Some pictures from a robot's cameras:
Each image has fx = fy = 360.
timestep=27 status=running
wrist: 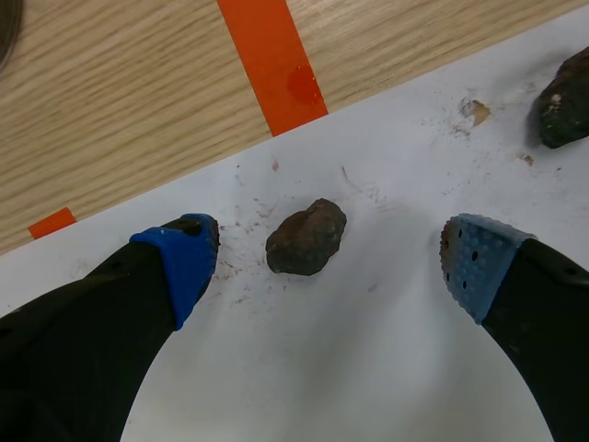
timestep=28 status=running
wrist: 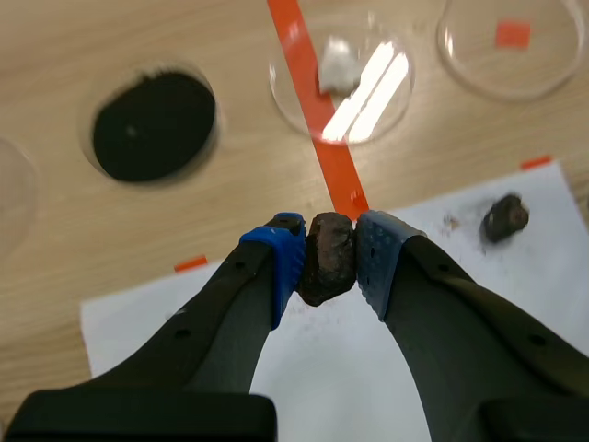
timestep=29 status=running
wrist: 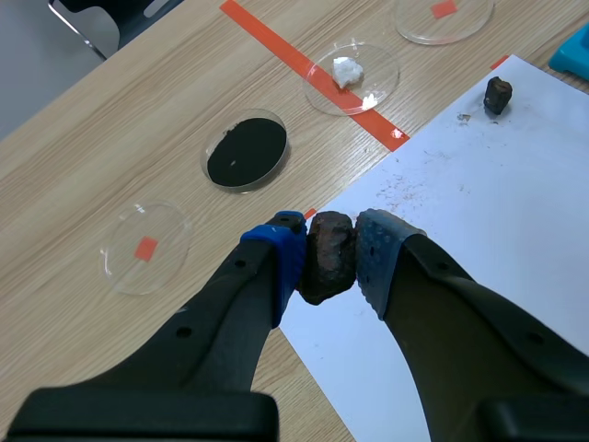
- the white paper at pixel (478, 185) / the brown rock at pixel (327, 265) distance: 7.5 in
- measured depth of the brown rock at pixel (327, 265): 5.6 in
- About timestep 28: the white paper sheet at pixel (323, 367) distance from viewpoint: 7.9 in
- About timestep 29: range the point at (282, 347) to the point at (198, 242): 4.8 in
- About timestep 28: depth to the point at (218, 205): 8.8 in
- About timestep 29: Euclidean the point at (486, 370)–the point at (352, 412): 7.3 in
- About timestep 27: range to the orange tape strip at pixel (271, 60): 4.6 in
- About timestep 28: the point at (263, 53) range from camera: 9.6 in
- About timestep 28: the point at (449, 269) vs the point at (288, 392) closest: The point at (449, 269)
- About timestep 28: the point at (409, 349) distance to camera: 4.4 in
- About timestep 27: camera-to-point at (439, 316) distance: 5.3 in
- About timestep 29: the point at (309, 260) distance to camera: 5.7 in
